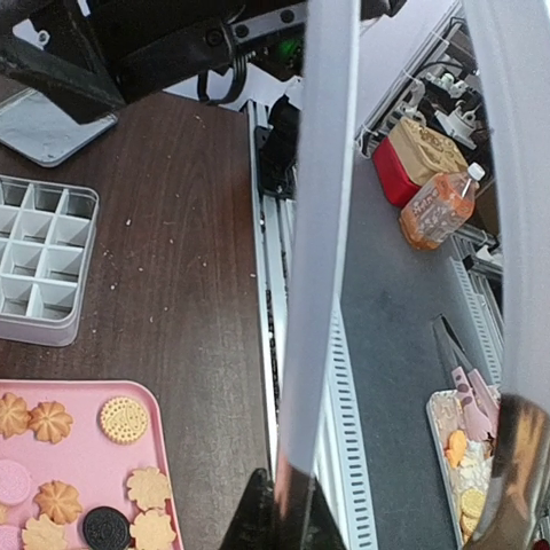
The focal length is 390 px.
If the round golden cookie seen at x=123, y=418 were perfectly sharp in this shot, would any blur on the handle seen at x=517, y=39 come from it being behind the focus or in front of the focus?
in front of the focus
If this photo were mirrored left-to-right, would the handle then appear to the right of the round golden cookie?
no
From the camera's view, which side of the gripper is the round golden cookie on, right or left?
left
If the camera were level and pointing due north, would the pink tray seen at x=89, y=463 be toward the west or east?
west
